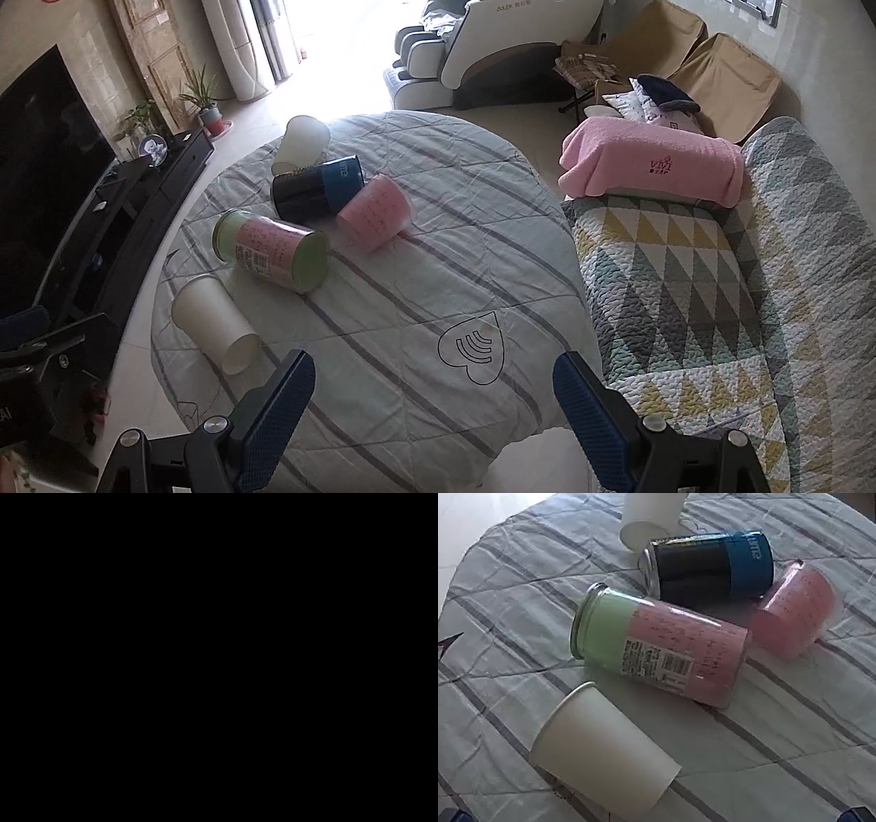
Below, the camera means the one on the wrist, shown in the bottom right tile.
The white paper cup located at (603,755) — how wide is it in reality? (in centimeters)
Looks like 6.0cm.

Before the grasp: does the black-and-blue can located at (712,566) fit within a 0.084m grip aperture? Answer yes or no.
yes

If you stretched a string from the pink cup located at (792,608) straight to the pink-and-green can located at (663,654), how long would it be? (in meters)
approx 0.119m

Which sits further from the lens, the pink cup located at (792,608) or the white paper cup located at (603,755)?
The pink cup, by depth.

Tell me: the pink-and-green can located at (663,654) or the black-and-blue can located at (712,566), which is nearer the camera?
Pretty sure it's the pink-and-green can.

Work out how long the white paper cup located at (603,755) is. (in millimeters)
It measures roughly 88mm.

